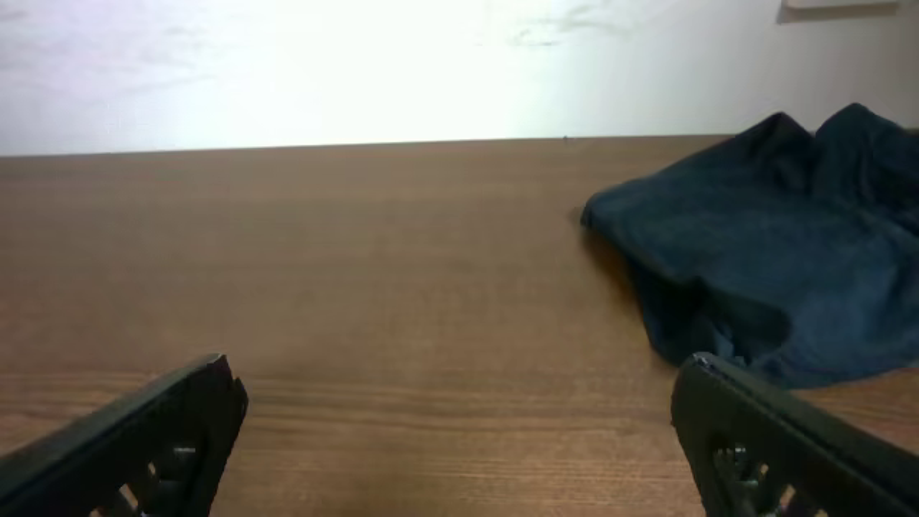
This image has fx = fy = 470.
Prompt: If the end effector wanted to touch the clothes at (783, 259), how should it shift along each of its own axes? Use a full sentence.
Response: It's 19.4 centimetres right, 4.4 centimetres down and 17.9 centimetres forward in the gripper's frame.

